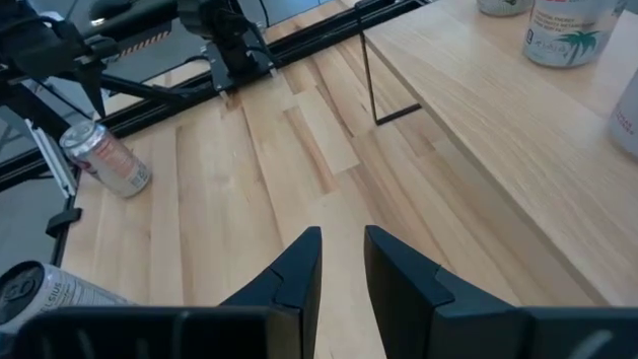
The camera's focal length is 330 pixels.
Seen from the camera, of point column 539, row 18 and point column 413, row 317 the further one is point column 539, row 18.
In this image, the depth of point column 259, row 97 is roughly 61.5 cm.
The camera is separated from point column 451, row 209 by 38.4 cm.
